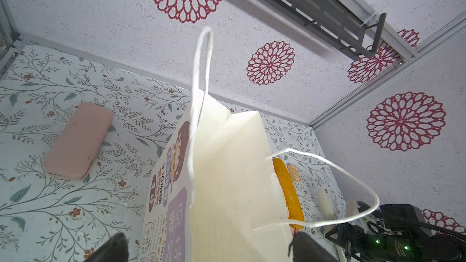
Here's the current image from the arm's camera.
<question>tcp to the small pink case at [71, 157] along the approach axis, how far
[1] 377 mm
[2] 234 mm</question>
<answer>[2] 234 mm</answer>
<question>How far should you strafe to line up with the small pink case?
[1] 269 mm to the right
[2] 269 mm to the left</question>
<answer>[2] 269 mm to the left</answer>
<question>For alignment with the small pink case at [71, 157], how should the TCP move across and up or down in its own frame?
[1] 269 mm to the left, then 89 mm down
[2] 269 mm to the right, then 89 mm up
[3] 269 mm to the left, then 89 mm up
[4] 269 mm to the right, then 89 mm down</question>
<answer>[1] 269 mm to the left, then 89 mm down</answer>
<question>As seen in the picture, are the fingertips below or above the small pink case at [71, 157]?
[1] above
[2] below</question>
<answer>[2] below</answer>
